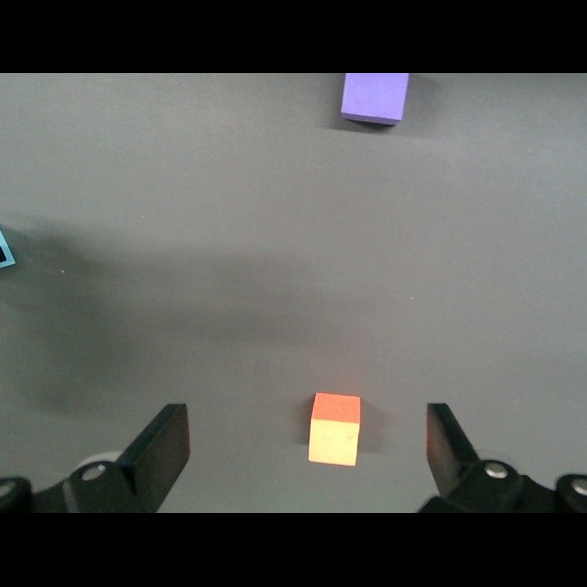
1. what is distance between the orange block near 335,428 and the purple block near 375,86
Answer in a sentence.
A string stretched from the orange block near 335,428 to the purple block near 375,86 would measure 39.2 centimeters.
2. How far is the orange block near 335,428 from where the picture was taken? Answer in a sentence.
The camera is separated from the orange block near 335,428 by 50.1 centimeters.
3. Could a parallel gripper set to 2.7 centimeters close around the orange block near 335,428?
No
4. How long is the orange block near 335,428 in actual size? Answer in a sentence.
The actual length of the orange block near 335,428 is close to 8.6 centimeters.
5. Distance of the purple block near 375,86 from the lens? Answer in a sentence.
The estimated depth of the purple block near 375,86 from the camera is 40.0 centimeters.
